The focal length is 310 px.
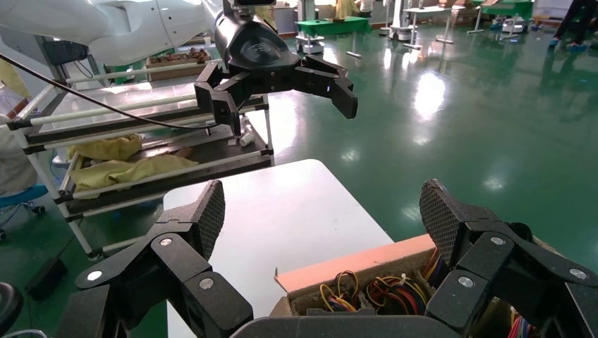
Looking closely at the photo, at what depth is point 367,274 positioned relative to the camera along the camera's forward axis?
419 millimetres

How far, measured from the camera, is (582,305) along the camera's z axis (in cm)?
7.7

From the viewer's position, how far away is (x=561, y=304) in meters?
0.084

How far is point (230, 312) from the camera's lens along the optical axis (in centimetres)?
7.3

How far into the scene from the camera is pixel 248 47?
0.331 meters

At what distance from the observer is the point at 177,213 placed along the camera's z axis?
0.385 feet

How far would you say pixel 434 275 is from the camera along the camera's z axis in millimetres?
437

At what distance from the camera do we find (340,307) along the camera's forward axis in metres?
0.384

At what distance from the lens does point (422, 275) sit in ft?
1.463

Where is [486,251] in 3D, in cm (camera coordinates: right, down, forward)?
(5.6, 2.4, 9.3)
